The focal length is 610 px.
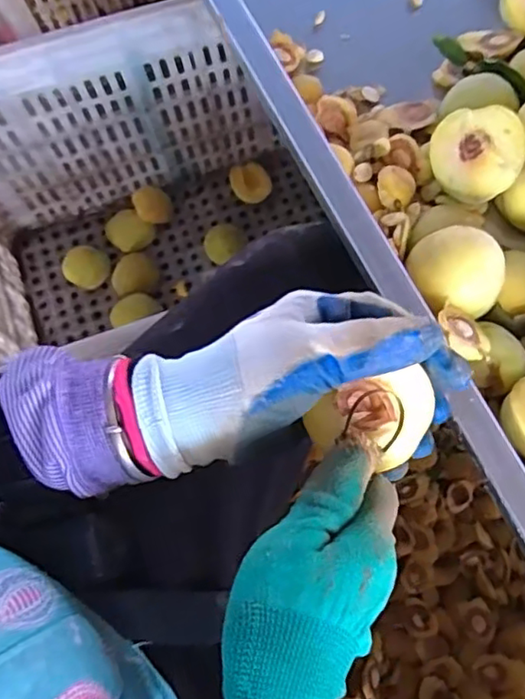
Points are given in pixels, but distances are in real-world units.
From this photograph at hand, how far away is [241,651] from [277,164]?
77.7 centimetres

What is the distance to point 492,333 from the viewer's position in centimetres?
36.0

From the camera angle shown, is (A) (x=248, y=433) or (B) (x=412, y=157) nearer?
(A) (x=248, y=433)

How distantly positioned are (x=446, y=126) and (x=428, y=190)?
0.042 meters

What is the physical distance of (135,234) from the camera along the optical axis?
0.871m

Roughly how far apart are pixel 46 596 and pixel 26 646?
3.1cm

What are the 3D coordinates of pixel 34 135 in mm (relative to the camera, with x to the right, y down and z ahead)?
(-252, -240, 762)

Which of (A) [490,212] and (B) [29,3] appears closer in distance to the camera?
(A) [490,212]

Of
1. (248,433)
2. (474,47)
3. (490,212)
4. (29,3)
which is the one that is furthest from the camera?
(29,3)

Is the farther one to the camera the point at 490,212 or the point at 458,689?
the point at 458,689

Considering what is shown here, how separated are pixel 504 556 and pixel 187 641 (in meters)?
0.363

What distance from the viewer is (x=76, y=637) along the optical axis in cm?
25.7

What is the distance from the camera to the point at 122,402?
0.276m

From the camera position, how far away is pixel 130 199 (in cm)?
89.9

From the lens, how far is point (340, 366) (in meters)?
0.256

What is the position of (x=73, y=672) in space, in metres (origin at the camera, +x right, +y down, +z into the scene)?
(-0.072, 0.127, 0.239)

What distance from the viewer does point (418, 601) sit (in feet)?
1.791

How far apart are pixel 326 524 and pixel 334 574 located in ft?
0.076

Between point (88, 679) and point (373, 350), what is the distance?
0.176 m

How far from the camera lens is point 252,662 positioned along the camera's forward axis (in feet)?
0.732

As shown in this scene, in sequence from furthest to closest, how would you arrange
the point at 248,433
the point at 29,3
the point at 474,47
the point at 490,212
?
1. the point at 29,3
2. the point at 474,47
3. the point at 490,212
4. the point at 248,433

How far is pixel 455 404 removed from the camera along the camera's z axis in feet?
1.058

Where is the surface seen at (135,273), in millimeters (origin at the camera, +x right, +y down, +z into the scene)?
(-164, -98, 864)
